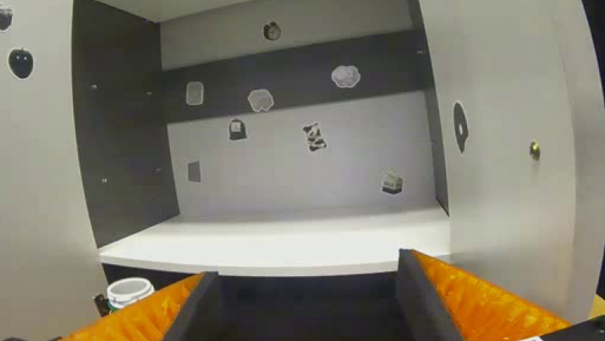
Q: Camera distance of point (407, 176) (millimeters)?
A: 672
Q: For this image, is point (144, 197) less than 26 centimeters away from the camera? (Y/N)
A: N
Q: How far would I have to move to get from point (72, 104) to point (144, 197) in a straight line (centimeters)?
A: 24.2
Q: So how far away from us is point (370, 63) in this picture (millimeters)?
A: 648
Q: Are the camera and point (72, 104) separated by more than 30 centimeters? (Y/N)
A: Y
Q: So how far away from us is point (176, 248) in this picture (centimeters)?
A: 52.3
